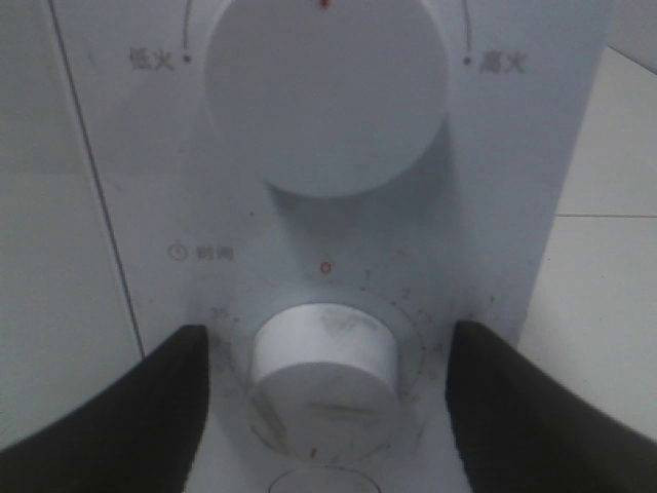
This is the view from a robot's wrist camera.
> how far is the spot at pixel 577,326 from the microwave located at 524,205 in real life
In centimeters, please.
22.9
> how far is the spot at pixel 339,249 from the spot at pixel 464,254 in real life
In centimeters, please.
2.7
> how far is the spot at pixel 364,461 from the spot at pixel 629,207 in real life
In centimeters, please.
35.8
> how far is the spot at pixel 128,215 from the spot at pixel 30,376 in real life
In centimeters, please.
6.3
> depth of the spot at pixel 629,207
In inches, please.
16.3
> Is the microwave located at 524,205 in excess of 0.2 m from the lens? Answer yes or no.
no
